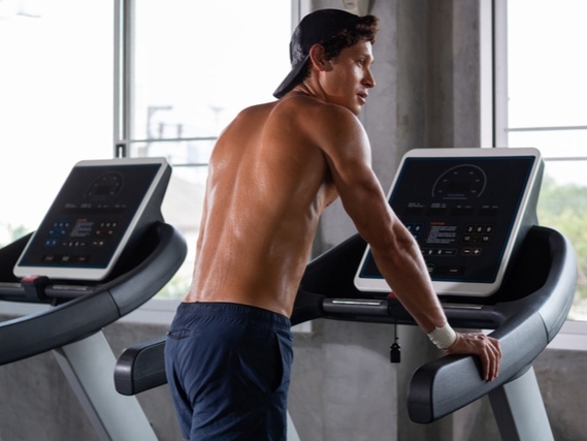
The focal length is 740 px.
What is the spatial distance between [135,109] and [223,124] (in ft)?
1.66

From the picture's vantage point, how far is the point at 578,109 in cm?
293

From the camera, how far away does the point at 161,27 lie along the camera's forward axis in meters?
3.73

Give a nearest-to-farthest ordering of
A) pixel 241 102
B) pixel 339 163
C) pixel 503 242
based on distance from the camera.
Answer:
pixel 339 163, pixel 503 242, pixel 241 102

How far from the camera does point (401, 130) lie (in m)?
2.90

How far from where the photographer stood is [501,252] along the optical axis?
2.00m

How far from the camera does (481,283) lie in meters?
1.98

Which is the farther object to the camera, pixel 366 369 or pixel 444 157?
pixel 366 369

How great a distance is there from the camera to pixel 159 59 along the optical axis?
3.73 metres

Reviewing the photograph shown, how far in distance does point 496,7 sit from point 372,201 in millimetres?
1779

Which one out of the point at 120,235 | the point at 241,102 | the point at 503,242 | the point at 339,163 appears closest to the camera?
the point at 339,163

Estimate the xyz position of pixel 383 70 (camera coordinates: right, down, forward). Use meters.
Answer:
(0.35, -0.58, 2.90)

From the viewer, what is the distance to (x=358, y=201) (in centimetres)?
159

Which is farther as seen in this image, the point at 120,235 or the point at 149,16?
the point at 149,16

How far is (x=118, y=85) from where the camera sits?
12.3ft

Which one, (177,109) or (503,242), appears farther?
(177,109)

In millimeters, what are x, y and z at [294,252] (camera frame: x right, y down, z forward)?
(2, 69, 1608)

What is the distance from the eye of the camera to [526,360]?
1.66m

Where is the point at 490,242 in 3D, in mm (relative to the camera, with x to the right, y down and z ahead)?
(542, 60, 2044)

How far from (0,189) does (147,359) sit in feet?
8.64

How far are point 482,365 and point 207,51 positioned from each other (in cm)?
252

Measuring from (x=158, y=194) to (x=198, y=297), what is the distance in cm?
116

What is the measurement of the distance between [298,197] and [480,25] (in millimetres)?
1683
